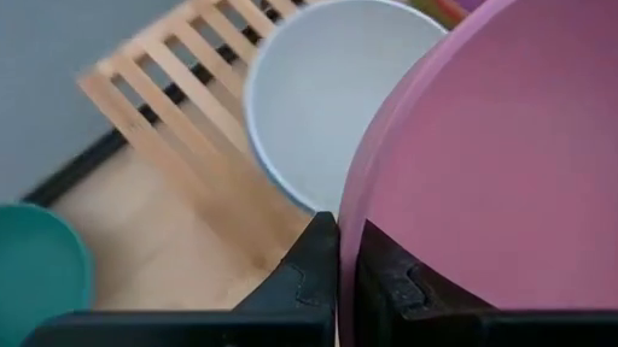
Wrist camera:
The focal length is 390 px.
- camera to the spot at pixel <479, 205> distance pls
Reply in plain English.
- The spot at pixel <479, 205> lies at roughly 12.8cm from the camera.
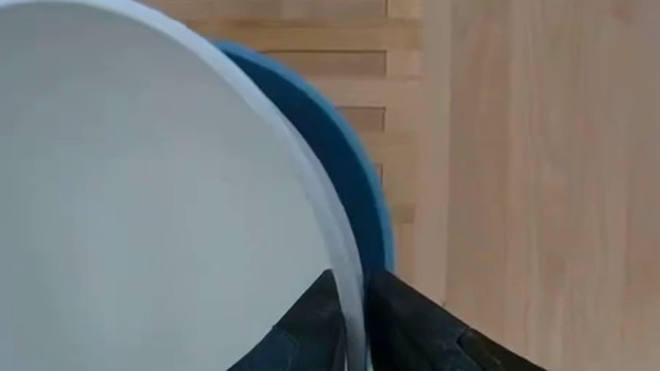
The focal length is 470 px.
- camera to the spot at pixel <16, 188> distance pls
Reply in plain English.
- The spot at pixel <16, 188> lies at roughly 13.9cm from the camera.
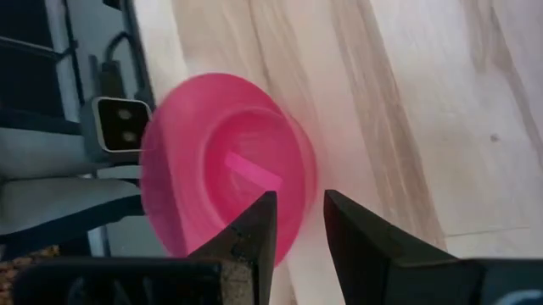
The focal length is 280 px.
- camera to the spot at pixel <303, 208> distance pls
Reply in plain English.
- The spot at pixel <303, 208> lies at roughly 16.7cm from the camera.
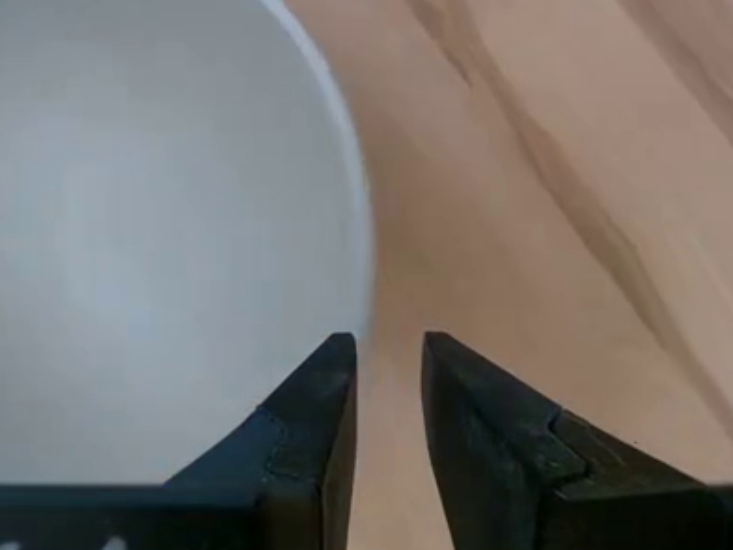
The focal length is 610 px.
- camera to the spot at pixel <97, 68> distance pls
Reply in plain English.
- The spot at pixel <97, 68> lies at roughly 16.4cm from the camera.
